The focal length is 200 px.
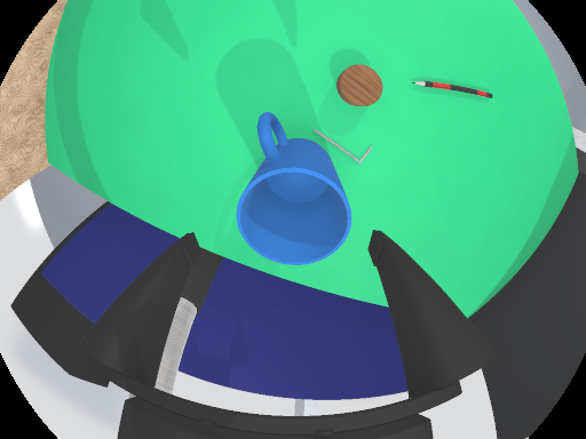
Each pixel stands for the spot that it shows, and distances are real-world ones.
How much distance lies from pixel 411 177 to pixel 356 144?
0.088 meters

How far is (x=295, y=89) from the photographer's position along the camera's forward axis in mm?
181

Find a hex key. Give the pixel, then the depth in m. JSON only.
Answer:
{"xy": [342, 148], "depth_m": 0.211}

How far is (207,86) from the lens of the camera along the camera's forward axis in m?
0.178

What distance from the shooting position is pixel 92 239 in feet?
1.474

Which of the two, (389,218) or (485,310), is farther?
(485,310)

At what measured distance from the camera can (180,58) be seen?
0.155 meters

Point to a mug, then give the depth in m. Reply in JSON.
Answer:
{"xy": [293, 201], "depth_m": 0.251}

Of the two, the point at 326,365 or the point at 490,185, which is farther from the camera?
the point at 326,365

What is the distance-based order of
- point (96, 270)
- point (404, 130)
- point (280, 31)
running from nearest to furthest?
point (280, 31) < point (404, 130) < point (96, 270)

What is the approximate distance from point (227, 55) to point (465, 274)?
1.911ft

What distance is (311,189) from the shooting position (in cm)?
24.0

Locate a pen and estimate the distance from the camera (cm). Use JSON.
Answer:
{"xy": [453, 88], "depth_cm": 14.7}

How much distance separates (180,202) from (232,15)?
261 millimetres

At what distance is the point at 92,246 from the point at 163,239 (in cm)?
28.6

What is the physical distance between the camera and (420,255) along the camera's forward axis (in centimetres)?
29.6

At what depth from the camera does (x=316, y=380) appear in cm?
46.2

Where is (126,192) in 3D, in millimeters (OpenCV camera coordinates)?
(-287, -46, 259)

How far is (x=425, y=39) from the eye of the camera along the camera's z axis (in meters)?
0.125

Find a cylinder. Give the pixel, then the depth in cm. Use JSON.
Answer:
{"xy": [359, 86], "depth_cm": 15.6}

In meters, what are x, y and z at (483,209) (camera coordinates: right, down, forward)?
(0.332, -0.017, 0.236)
